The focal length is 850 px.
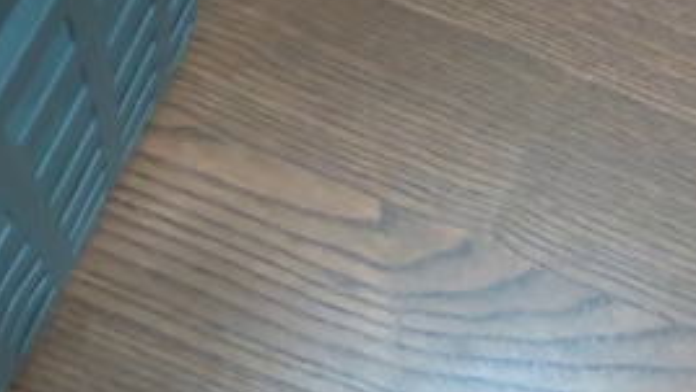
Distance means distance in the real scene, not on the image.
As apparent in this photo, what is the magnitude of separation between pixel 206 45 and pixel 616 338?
0.687 ft

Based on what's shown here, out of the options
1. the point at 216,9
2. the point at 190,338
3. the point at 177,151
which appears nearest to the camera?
the point at 190,338

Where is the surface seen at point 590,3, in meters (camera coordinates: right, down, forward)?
(0.110, -0.086, 0.389)

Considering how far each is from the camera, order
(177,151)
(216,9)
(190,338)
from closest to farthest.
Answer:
1. (190,338)
2. (177,151)
3. (216,9)

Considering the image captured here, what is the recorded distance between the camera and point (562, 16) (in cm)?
38.6

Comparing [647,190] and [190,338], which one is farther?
[647,190]

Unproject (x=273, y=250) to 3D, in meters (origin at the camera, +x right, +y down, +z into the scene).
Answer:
(-0.029, 0.022, 0.336)

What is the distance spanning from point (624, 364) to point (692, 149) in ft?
0.339

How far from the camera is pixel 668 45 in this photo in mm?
387

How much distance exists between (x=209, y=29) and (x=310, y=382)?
0.504 ft

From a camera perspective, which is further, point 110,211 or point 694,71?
point 694,71

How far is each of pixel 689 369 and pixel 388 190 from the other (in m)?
0.145

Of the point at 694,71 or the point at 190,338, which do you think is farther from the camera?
the point at 694,71

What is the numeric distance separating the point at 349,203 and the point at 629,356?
0.131 metres

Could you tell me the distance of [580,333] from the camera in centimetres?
34.0

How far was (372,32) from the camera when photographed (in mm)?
372

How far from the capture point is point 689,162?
0.370m

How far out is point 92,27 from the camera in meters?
0.202

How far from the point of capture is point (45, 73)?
186mm

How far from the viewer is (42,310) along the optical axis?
284mm

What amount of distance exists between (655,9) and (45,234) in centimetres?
28.8

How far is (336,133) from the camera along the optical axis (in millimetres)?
355

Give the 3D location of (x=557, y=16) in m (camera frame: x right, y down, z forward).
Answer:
(0.094, -0.079, 0.385)
